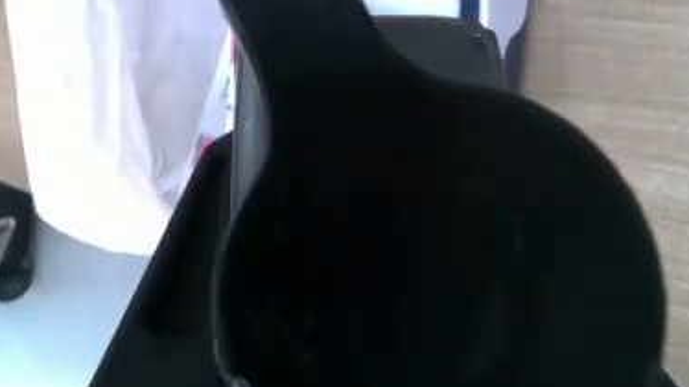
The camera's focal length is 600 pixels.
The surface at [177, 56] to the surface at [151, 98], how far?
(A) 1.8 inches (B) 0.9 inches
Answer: (A)
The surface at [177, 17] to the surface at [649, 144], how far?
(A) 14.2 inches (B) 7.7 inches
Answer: (A)
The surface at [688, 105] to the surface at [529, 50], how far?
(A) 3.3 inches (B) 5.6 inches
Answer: (A)
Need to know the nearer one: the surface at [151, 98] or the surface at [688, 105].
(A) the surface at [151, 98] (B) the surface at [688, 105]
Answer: (B)
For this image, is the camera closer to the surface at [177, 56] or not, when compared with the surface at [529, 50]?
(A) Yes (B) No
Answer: (B)
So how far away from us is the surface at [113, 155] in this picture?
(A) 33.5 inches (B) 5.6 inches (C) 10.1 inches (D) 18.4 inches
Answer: (D)
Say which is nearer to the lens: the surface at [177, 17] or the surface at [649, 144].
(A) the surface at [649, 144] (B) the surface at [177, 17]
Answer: (A)
